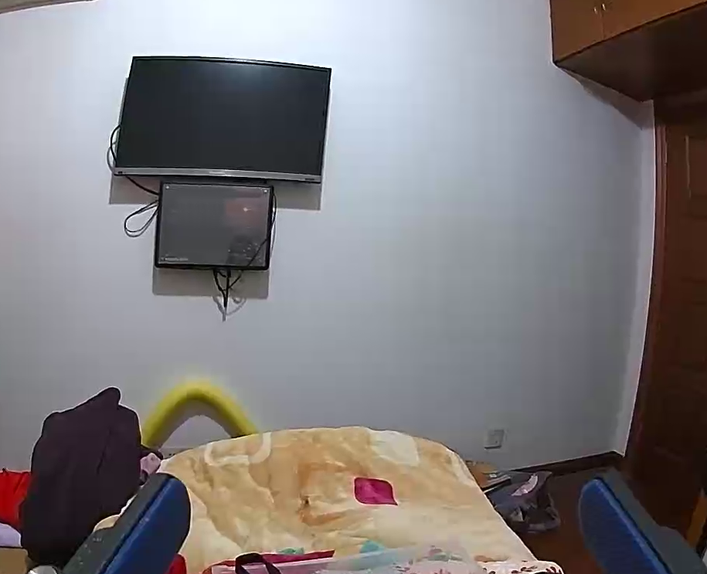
Is the gap between the camera and the television at 224,119 smaller than 1m? No.
Distance, the smaller screen at 214,225 to the point at 120,412 in meters? Roughly is fine. Answer in a sentence. The estimated distance from the point at 120,412 to the smaller screen at 214,225 is 0.7m.
how much further back is the point at 120,412 compared to the dark garment at 81,470
(Unit: meters) Roughly is fine. Answer in a sentence. Taking the dark garment at 81,470 as the reference, the point at 120,412 is farther away by 0.2m.
From the camera, how far is the smaller screen at 214,225 in meters? Roughly is fine. Answer in a sentence. The smaller screen at 214,225 is at a depth of 1.5m.
Do you think the tan blanket at 309,478 or the yellow foam arch at 196,394 is closer to the camera? Answer in a sentence. Looking at the tan blanket at 309,478 and the yellow foam arch at 196,394, the camera sits closer to the tan blanket.
Estimate the distance between the camera and the point at 620,125. (Unit: meters) Roughly is fine. Answer in a sentence. The point at 620,125 lies at roughly 2.1m from the camera.
Let me know the depth of the point at 168,19. (Unit: meters) Roughly is fine. Answer in a sentence. Measured from the camera, the point at 168,19 is 1.5m away.
If I'm looking through this camera, how far away is the point at 434,245 in meters? Roughly is fine. Answer in a sentence. From the viewpoint of this photo, the point at 434,245 is 1.9m away.
